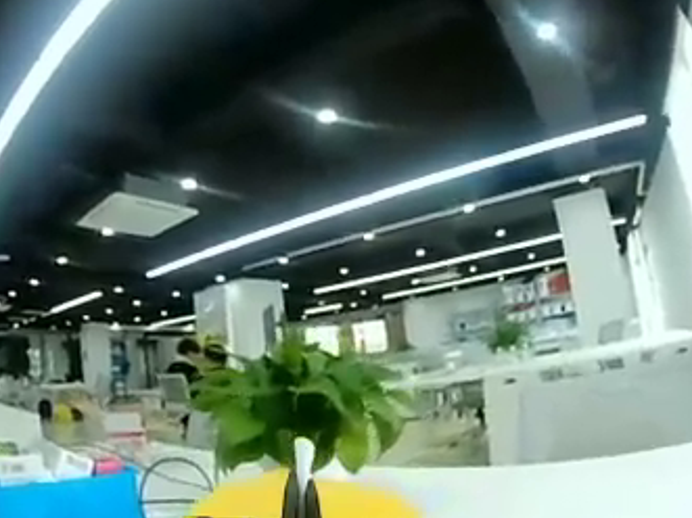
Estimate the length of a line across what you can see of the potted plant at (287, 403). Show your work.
Actual size ≈ 33.3 cm
Edge pixels: (195, 402), (402, 405)
Apparent size = √((402 - 195)² + (405 - 402)²) = 207 px
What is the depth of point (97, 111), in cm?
274.4
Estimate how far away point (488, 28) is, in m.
2.338
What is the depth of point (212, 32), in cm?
227.5
